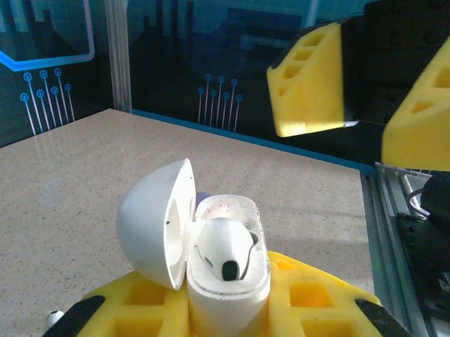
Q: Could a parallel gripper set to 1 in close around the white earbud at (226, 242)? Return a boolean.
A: true
